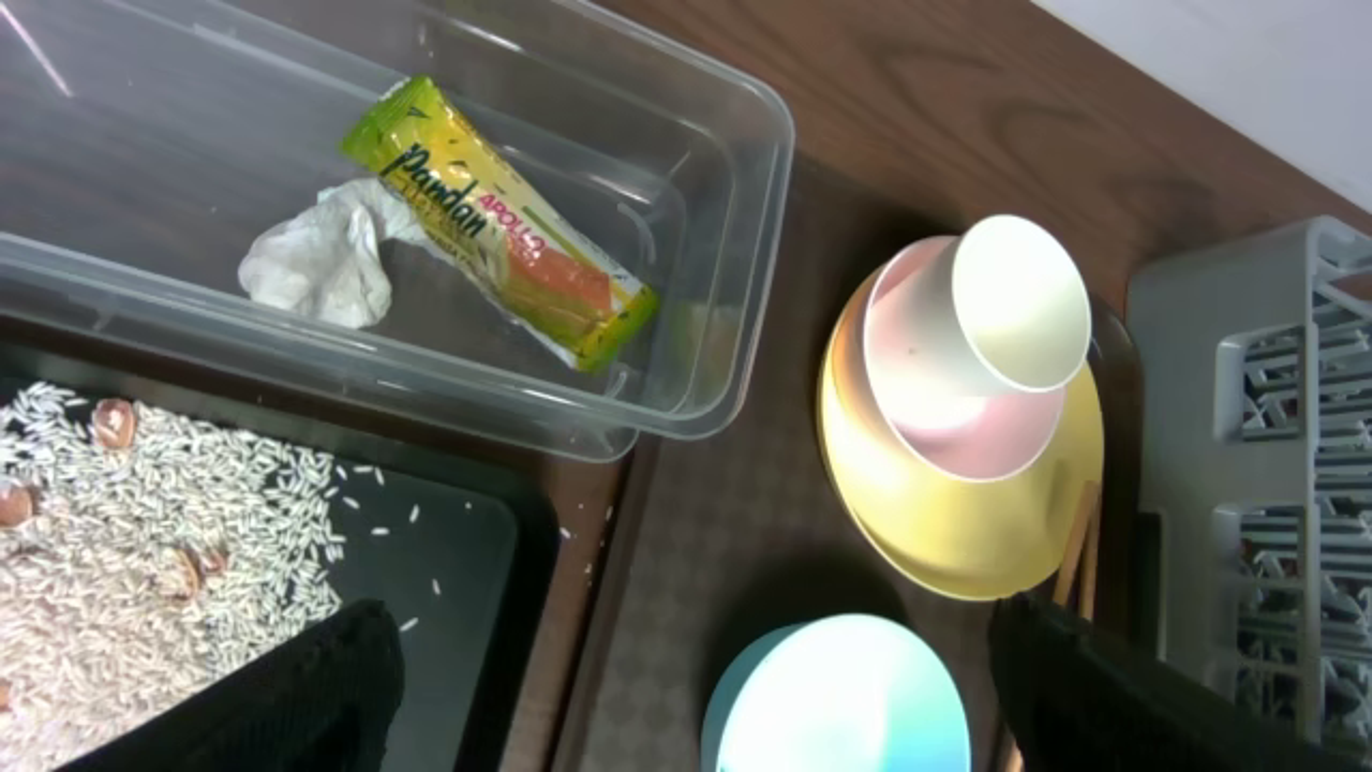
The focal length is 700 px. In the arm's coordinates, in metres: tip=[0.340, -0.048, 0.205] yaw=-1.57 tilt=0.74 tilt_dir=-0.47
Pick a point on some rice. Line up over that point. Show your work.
Rice: at (163, 580)
Going straight down, the gripper lands at: (493, 558)
Offset right in the image ≈ -0.113 m
Offset up in the image ≈ -0.007 m
Image right, in the arm's axes = (cos(yaw), sin(yaw)) = (cos(-1.57), sin(-1.57)) = (0.001, -1.000)
Image up, in the arm's axes = (-sin(yaw), cos(yaw)) = (1.000, 0.001)
Move = offset right · image right + offset up · image up = -0.113 · (0.001, -1.000) + (-0.007) · (1.000, 0.001) = (-0.007, 0.113) m
Goal = tip + move = (0.340, -0.048) + (-0.007, 0.113) = (0.333, 0.065) m
Distance to move = √((-0.007)² + 0.113²) = 0.113 m
Already lined up (within 0.02 m)? 0.113 ≥ 0.02, so no
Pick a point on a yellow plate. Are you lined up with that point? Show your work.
Yellow plate: at (970, 537)
Going straight down, the gripper lands at: (493, 558)
Offset right in the image ≈ 0.242 m
Offset up in the image ≈ 0.008 m
Image right, in the arm's axes = (cos(yaw), sin(yaw)) = (cos(-1.57), sin(-1.57)) = (0.001, -1.000)
Image up, in the arm's axes = (-sin(yaw), cos(yaw)) = (1.000, 0.001)
Move = offset right · image right + offset up · image up = 0.242 · (0.001, -1.000) + 0.008 · (1.000, 0.001) = (0.008, -0.242) m
Goal = tip + move = (0.340, -0.048) + (0.008, -0.242) = (0.348, -0.290) m
Distance to move = √(0.008² + (-0.242)²) = 0.242 m
Lined up (within 0.02 m)? 0.242 ≥ 0.02, so no
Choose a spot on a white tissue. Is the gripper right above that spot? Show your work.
White tissue: at (311, 271)
Going straight down, the gripper lands at: (493, 558)
Offset right in the image ≈ -0.073 m
Offset up in the image ≈ 0.101 m
Image right, in the arm's axes = (cos(yaw), sin(yaw)) = (cos(-1.57), sin(-1.57)) = (0.001, -1.000)
Image up, in the arm's axes = (-sin(yaw), cos(yaw)) = (1.000, 0.001)
Move = offset right · image right + offset up · image up = -0.073 · (0.001, -1.000) + 0.101 · (1.000, 0.001) = (0.101, 0.073) m
Goal = tip + move = (0.340, -0.048) + (0.101, 0.073) = (0.441, 0.025) m
Distance to move = √(0.101² + 0.073²) = 0.125 m
Lined up (within 0.02 m)? 0.125 ≥ 0.02, so no
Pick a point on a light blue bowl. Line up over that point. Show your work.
Light blue bowl: at (837, 700)
Going straight down, the gripper lands at: (493, 558)
Offset right in the image ≈ 0.156 m
Offset up in the image ≈ -0.066 m
Image right, in the arm's axes = (cos(yaw), sin(yaw)) = (cos(-1.57), sin(-1.57)) = (0.001, -1.000)
Image up, in the arm's axes = (-sin(yaw), cos(yaw)) = (1.000, 0.001)
Move = offset right · image right + offset up · image up = 0.156 · (0.001, -1.000) + (-0.066) · (1.000, 0.001) = (-0.066, -0.156) m
Goal = tip + move = (0.340, -0.048) + (-0.066, -0.156) = (0.274, -0.204) m
Distance to move = √((-0.066)² + (-0.156)²) = 0.169 m
Already lined up (within 0.02 m)? 0.169 ≥ 0.02, so no
